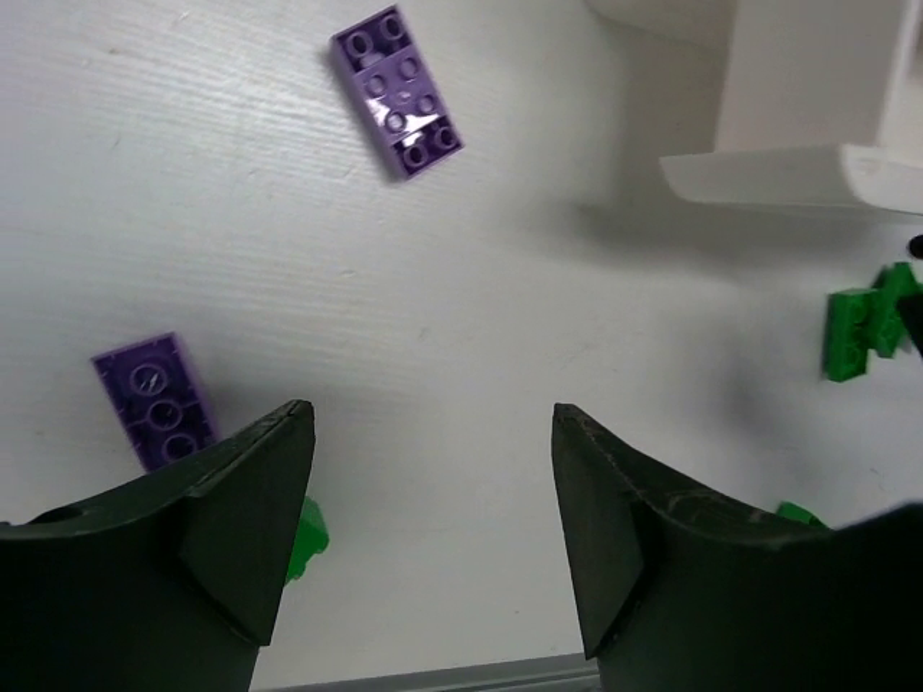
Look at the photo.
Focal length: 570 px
What's the small dark green lego @ (x=847, y=306)'s width? (in cm) 2.8 centimeters.
Need depth of the small dark green lego @ (x=847, y=306) from the camera. (in cm) 38.5 centimeters.
